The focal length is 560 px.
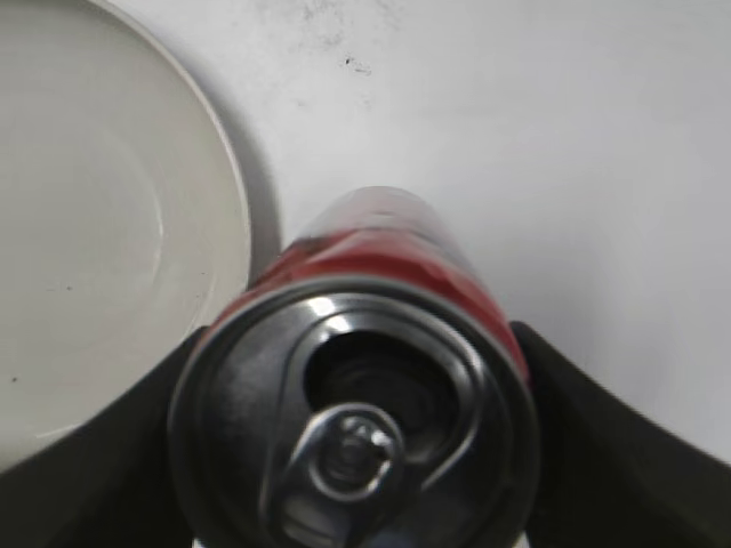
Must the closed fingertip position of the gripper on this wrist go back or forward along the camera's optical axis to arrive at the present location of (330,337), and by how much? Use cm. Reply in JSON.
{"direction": "back", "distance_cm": 4.1}

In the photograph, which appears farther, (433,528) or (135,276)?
(135,276)

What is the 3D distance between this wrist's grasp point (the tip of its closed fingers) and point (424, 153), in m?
0.144

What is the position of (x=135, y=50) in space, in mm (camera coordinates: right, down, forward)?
(-96, -84, 234)

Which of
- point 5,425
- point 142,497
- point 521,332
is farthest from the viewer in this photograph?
point 5,425

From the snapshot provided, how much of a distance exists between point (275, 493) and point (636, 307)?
0.217m

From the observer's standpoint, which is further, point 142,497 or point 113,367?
point 113,367

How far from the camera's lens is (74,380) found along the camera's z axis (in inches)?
9.66

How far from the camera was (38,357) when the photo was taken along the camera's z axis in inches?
9.69

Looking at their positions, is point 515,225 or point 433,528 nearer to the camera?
point 433,528

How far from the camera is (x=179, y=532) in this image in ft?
0.291

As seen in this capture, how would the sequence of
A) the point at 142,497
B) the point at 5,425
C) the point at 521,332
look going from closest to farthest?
the point at 142,497 → the point at 521,332 → the point at 5,425

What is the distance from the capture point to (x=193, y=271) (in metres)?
0.242

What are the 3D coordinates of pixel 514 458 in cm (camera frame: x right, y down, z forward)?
(2.1, 3.0, 8.1)

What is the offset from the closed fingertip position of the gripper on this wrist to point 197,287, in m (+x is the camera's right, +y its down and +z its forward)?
(-0.073, -0.011, 0.121)

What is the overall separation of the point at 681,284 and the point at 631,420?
195 mm

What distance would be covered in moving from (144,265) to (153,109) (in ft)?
0.218

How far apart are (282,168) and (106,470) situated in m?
0.187

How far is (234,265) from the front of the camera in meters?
0.233

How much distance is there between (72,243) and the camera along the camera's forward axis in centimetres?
24.2

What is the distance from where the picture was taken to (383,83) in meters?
0.242

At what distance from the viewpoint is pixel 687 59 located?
0.242m

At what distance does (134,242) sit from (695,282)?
0.246 metres

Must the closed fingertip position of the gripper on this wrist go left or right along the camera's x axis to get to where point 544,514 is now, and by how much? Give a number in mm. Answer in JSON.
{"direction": "right", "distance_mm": 30}

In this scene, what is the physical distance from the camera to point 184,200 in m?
0.240

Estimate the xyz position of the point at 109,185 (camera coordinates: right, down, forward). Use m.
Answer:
(-0.110, -0.029, 0.240)

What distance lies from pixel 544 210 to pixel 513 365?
17.8 cm
